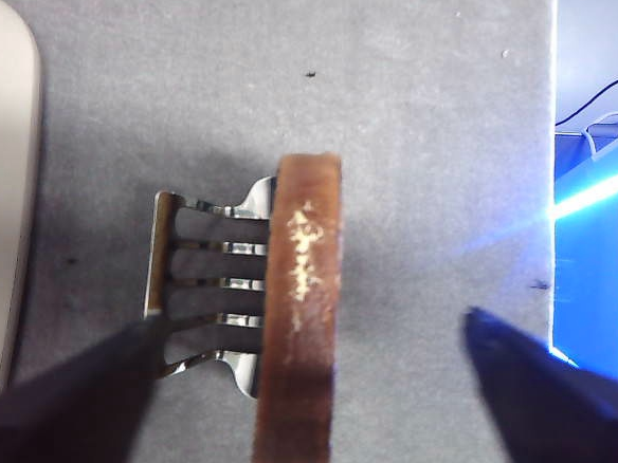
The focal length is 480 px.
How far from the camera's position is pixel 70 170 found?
27.5 cm

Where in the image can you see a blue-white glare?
(594,196)

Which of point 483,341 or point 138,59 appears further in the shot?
point 138,59

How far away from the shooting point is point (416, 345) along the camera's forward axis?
25.0 cm

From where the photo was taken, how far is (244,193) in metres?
0.265

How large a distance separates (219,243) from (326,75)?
10.9cm

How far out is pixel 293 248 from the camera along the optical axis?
108mm

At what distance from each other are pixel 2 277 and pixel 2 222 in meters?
0.027

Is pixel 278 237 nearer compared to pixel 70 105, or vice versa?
pixel 278 237

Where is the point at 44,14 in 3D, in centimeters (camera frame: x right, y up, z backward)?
(-15.4, 12.7, -28.3)

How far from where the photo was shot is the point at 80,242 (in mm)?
272

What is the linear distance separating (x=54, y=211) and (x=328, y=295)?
0.740 ft

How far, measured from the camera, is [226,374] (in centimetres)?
25.9

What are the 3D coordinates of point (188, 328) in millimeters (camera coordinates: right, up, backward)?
(-65, -53, -262)

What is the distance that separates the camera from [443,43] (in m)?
0.256

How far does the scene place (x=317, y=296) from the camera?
0.104m

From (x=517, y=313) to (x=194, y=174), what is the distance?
7.37 inches
